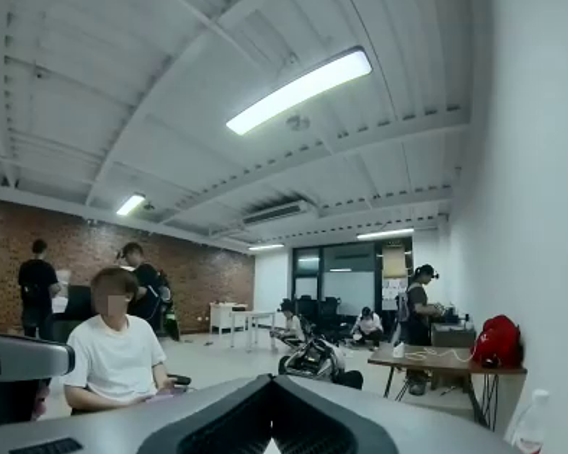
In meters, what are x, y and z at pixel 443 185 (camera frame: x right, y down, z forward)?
(2.634, -0.785, 3.264)

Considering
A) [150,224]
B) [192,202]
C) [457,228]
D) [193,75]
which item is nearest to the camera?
[193,75]

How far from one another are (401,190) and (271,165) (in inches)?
89.73

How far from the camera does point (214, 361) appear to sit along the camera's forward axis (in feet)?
9.870

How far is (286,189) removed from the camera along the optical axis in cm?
382.8

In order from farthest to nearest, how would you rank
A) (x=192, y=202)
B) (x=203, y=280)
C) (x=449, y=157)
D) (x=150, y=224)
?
(x=203, y=280) → (x=150, y=224) → (x=192, y=202) → (x=449, y=157)

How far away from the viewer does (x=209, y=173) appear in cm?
328.6

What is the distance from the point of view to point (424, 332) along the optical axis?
7.078 feet

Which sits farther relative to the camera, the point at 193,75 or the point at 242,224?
the point at 242,224

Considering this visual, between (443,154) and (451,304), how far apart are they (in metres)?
2.594

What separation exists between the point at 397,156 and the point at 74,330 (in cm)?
351.6

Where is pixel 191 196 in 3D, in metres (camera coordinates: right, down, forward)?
(-1.742, -0.612, 3.963)

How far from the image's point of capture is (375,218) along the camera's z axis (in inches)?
180.88

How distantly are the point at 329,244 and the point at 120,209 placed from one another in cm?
438.5

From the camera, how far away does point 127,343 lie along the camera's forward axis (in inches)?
31.83

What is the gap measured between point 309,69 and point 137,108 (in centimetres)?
154.1

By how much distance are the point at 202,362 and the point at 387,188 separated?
4.221 metres

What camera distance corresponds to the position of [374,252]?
454.5 centimetres

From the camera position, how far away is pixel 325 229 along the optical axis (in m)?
4.860

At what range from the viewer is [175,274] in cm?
472.2

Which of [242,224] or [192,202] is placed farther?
[242,224]

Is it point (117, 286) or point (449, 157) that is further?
point (449, 157)

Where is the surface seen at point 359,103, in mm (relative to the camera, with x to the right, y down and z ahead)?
(741, -1242, 2044)
